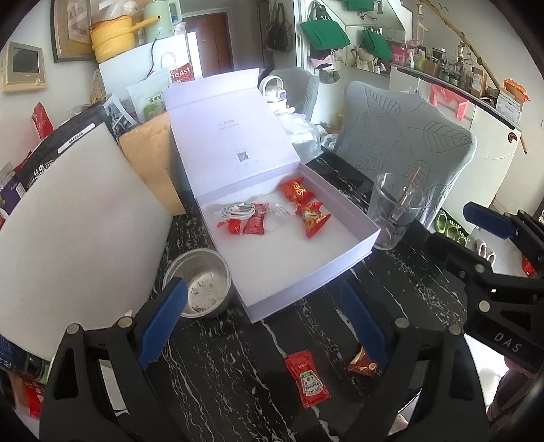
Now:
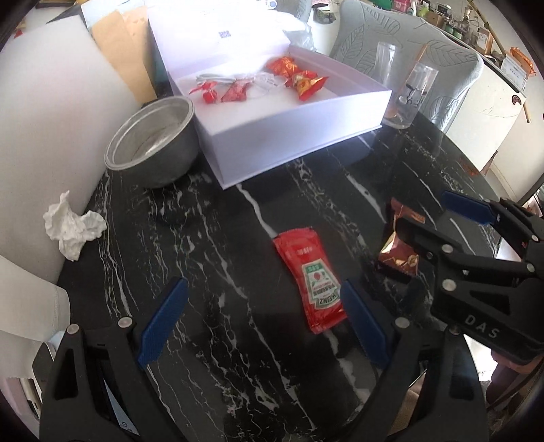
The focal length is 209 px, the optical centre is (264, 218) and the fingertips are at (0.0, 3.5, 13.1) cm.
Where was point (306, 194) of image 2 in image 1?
[306, 326]
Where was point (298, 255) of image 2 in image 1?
[298, 368]
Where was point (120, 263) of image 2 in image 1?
[182, 365]
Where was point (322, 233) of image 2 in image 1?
[314, 352]
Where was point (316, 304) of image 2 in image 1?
[306, 393]
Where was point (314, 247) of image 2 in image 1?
[308, 362]
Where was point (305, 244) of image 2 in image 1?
[303, 361]
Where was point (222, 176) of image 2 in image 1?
[251, 317]
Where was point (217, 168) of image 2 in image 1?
[248, 312]
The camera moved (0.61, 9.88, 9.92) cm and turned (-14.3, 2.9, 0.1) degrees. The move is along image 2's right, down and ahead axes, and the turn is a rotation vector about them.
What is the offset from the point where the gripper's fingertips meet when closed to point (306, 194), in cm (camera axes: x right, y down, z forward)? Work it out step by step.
Match in image 1: (306, 326)
Lens distortion: too large to triangulate
Depth ≈ 17.8 cm
Right of the camera = (x − centre x) × depth ÷ focal length = (306 − 264) × 17.8 ÷ 209 = 3.6 cm
Down from the camera = (y − centre y) × depth ÷ focal length = (194 − 218) × 17.8 ÷ 209 = -2.0 cm
From the fingertips = (right, down, depth) − fingertips = (3.6, -2.0, 17.8) − (0.0, 3.5, 13.1) = (3.6, -5.5, 4.7) cm
Between the fingers? no
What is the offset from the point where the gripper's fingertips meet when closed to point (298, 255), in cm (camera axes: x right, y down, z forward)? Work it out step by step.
Match in image 1: (298, 368)
Lens distortion: too large to triangulate
Depth ≈ 14.1 cm
Right of the camera = (x − centre x) × depth ÷ focal length = (298 − 264) × 14.1 ÷ 209 = 2.3 cm
Down from the camera = (y − centre y) × depth ÷ focal length = (255 − 218) × 14.1 ÷ 209 = 2.5 cm
From the fingertips = (right, down, depth) − fingertips = (2.3, 2.5, 14.1) − (0.0, 3.5, 13.1) = (2.3, -1.0, 1.0) cm
Between the fingers? maybe
